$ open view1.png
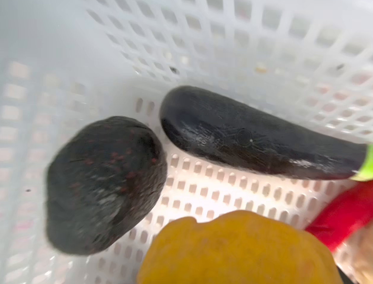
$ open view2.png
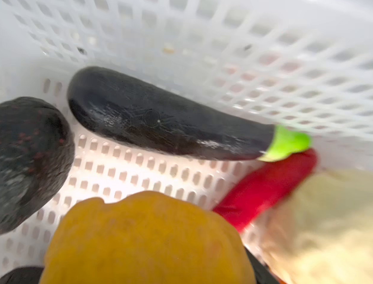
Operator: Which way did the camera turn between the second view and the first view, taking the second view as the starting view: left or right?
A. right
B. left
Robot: B
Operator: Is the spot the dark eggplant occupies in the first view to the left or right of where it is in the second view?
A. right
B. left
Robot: A
